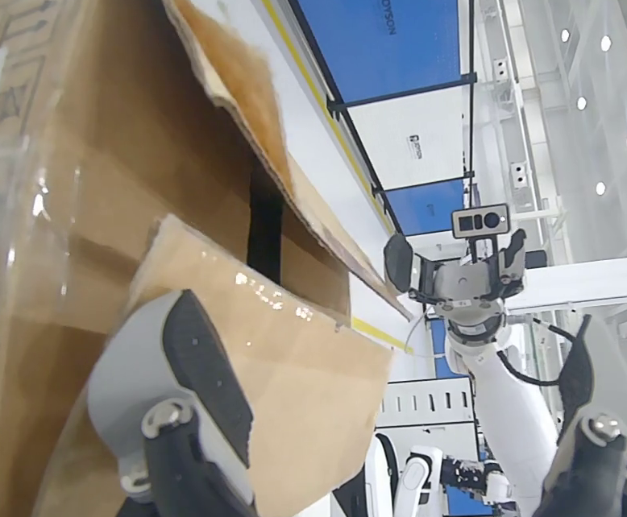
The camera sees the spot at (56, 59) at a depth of 0.14 m.
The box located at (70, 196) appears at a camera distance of 0.13 m.
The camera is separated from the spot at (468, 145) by 3.39 m.
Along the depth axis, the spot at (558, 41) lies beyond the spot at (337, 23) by 3.35 m.
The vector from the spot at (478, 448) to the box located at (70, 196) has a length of 3.26 m.
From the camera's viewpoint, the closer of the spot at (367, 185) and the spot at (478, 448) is the spot at (478, 448).
